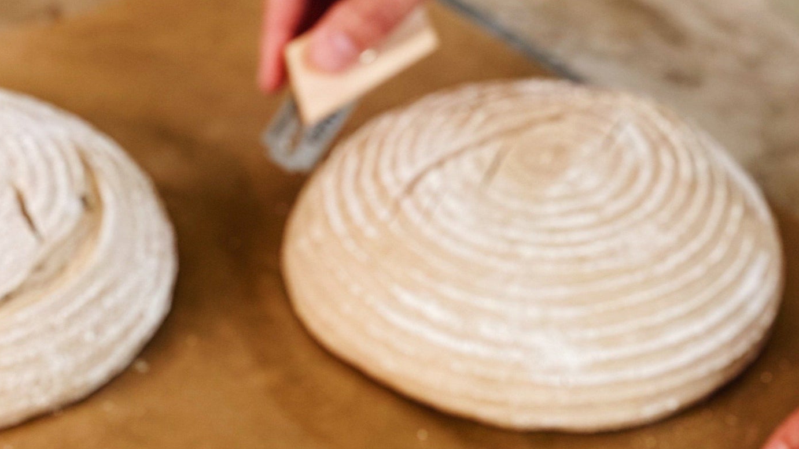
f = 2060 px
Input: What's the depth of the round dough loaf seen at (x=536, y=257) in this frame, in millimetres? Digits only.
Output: 771
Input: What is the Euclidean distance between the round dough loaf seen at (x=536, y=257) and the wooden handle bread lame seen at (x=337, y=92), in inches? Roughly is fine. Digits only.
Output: 4
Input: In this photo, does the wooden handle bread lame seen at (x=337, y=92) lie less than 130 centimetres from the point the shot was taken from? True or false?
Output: True
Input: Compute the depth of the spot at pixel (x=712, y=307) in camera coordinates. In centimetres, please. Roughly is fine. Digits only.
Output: 78
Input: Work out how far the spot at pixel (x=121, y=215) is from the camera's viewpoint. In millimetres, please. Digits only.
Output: 791
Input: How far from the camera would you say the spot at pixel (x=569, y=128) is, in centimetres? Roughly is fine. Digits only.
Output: 80
